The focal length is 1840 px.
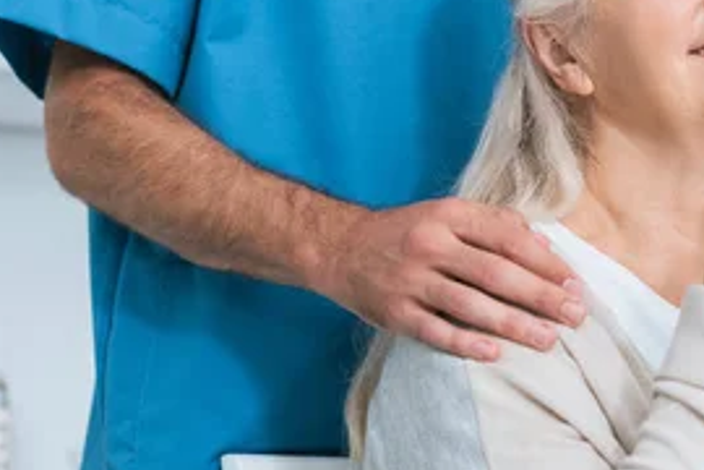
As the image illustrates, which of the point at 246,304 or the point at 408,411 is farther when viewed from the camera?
the point at 246,304

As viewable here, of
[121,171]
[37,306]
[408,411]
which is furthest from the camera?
[37,306]

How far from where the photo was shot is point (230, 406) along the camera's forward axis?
1.32 m

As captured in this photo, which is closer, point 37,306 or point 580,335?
point 580,335

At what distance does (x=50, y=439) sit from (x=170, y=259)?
1.18 metres

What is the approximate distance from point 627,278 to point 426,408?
17 centimetres

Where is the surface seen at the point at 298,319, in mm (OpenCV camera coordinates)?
(-39, 62, 1345)

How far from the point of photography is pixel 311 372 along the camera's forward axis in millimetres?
1346

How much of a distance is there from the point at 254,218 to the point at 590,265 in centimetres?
22

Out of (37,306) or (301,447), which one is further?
(37,306)

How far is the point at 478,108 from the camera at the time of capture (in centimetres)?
144

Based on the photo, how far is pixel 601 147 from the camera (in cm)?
123

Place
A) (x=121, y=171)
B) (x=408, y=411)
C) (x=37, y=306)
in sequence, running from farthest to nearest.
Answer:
(x=37, y=306)
(x=121, y=171)
(x=408, y=411)

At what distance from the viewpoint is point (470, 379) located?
1.04 meters

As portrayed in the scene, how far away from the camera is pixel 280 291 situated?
134 centimetres

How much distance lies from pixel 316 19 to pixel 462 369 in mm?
413

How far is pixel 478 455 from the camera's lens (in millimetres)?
1010

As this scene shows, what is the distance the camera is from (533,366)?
1.05 m

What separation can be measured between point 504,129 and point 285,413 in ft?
0.86

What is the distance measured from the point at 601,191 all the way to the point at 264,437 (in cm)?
31

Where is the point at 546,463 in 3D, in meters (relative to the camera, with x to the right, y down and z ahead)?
(0.11, 0.12, 1.00)

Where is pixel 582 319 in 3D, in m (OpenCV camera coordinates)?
(0.13, 0.05, 1.05)

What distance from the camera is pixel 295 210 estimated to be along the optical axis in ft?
3.87
